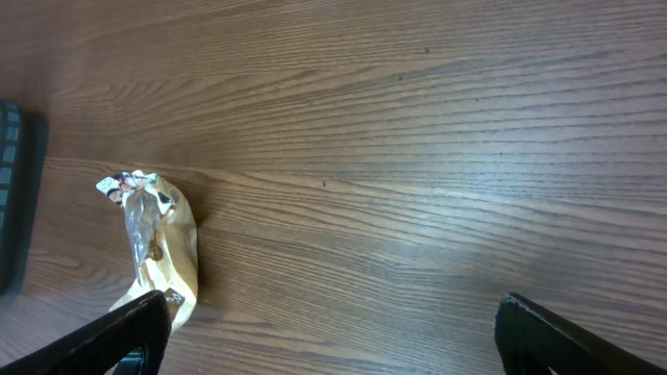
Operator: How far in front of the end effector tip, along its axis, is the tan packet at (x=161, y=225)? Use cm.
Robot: Roughly 24.8 centimeters.
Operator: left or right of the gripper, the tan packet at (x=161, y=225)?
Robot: Left.
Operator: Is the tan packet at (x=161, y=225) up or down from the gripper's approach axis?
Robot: Down.
